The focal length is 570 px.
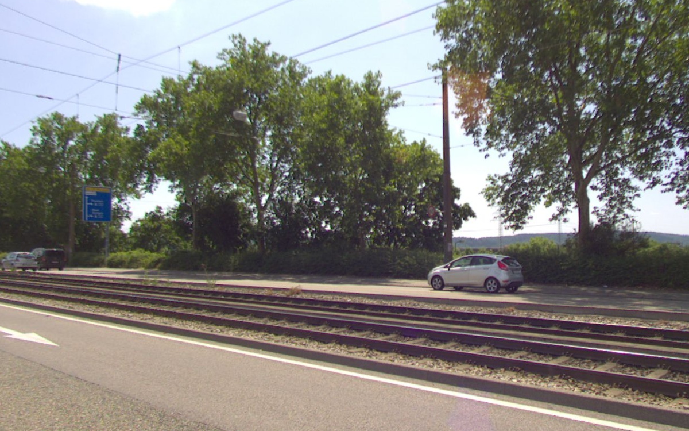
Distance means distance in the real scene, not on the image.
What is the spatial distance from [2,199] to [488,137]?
6961 centimetres

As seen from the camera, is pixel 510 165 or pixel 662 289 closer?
pixel 662 289

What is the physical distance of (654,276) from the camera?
22.6 meters

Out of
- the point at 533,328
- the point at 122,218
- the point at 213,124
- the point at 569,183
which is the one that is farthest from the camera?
the point at 122,218

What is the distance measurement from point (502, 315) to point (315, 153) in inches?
928

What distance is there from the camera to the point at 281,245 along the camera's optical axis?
4134cm

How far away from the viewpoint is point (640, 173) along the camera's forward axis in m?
27.1

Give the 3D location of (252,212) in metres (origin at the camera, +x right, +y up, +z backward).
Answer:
(-7.32, 0.17, -47.56)

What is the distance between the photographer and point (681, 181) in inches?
942

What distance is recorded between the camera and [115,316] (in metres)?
14.1

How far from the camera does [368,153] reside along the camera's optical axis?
37.0 m

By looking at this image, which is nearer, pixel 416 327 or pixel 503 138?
pixel 416 327

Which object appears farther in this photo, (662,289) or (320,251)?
(320,251)

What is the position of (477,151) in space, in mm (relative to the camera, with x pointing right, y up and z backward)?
(7020, 3252, -29630)

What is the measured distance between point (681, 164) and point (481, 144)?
9.71 m

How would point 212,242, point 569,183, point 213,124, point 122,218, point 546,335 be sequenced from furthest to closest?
point 122,218, point 212,242, point 213,124, point 569,183, point 546,335

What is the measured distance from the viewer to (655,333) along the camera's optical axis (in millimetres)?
9902

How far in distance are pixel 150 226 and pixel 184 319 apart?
58.3 metres

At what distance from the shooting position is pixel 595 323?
11.4m

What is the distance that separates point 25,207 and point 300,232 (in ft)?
129

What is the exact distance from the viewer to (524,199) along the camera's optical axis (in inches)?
1139

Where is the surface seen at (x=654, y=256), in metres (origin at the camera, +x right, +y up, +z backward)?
(13.43, -1.70, -23.56)

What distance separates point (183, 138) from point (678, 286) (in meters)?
32.8
